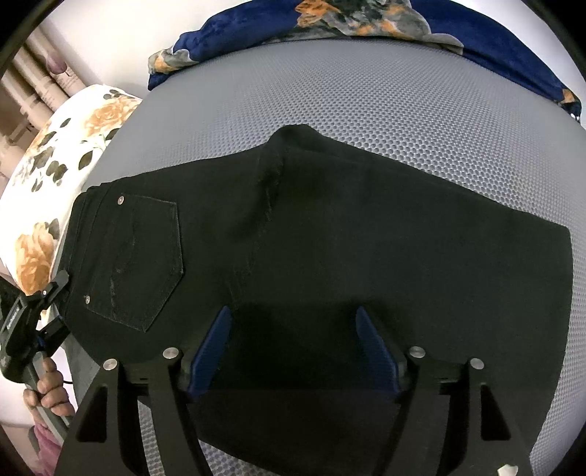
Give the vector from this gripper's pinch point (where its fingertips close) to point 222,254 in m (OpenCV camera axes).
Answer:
(-0.049, -0.032, 0.020)

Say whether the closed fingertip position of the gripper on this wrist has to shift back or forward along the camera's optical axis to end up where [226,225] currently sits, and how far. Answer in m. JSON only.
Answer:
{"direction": "forward", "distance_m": 0.025}

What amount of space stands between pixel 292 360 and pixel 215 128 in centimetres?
24.7

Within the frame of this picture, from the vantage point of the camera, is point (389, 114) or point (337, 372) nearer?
point (337, 372)

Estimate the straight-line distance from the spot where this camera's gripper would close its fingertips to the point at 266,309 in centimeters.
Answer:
1.6

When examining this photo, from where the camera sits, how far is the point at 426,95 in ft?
0.567

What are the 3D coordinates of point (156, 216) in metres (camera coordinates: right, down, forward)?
(-0.118, -0.027, 0.170)

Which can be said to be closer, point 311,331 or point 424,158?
point 311,331

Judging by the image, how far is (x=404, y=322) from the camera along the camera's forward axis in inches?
4.41

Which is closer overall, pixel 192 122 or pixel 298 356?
pixel 298 356

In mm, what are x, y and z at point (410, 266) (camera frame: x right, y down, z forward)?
(71, 11, 122)

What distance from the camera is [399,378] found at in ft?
0.202

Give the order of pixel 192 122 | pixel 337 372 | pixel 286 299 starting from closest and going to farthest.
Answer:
1. pixel 337 372
2. pixel 286 299
3. pixel 192 122

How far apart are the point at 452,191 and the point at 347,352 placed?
131mm

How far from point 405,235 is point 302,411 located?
0.395 ft

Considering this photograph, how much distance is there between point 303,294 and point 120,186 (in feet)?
0.770

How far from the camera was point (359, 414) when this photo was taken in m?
0.095

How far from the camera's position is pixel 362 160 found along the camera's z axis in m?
0.148

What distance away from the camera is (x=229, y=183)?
16.7cm

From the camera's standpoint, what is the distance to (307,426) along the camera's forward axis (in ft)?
0.315

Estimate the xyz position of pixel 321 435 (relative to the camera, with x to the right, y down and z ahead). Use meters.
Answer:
(0.016, 0.105, 0.092)

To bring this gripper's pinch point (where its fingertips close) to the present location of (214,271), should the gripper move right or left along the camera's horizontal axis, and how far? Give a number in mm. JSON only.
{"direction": "left", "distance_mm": 54}

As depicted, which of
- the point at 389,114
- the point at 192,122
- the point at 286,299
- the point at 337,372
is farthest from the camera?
the point at 192,122

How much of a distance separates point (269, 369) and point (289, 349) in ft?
0.054

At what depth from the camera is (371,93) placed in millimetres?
189

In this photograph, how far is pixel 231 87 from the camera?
261mm

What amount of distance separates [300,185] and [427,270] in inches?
3.95
